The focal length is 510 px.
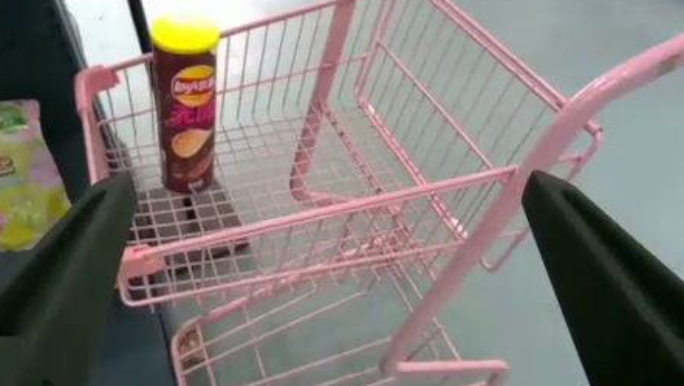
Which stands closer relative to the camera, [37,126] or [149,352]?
[37,126]

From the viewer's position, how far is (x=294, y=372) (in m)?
1.032

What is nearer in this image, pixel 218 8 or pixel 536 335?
pixel 536 335

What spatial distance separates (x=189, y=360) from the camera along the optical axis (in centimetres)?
98.5

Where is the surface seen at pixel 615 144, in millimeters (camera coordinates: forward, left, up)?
(1698, -843, 147)

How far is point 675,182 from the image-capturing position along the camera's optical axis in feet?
5.303

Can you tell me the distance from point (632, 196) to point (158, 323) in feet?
4.412

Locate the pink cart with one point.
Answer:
(537, 98)

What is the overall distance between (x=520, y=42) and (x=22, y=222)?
1.962 meters

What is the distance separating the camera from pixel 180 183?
1.970 ft

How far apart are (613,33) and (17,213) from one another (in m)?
2.276

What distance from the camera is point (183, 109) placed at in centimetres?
53.2

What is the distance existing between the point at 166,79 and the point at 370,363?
2.575 feet

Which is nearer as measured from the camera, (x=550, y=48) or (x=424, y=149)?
(x=424, y=149)

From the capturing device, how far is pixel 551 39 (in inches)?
84.37

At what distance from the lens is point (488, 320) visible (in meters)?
1.203

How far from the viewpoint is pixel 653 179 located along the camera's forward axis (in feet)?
5.294

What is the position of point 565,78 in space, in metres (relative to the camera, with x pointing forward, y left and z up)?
(1.986, -0.812, 0.418)
